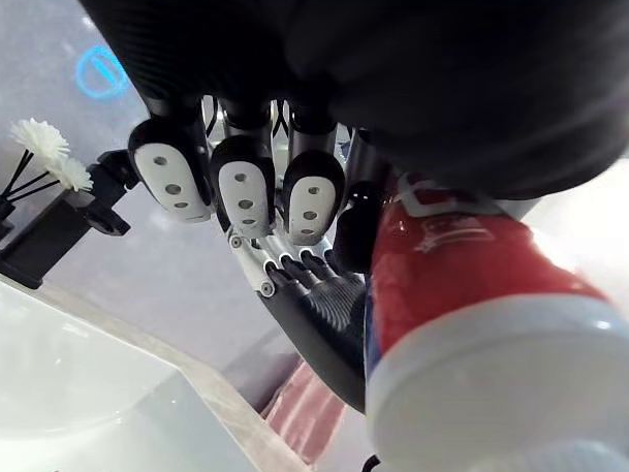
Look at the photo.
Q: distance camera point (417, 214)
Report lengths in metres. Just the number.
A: 0.081
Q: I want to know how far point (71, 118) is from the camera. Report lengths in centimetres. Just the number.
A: 44.3
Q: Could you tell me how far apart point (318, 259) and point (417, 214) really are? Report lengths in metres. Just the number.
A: 0.084
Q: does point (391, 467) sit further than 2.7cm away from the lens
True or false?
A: True
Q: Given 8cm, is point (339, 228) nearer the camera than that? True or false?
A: False
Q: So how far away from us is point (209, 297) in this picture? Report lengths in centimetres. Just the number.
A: 68.5
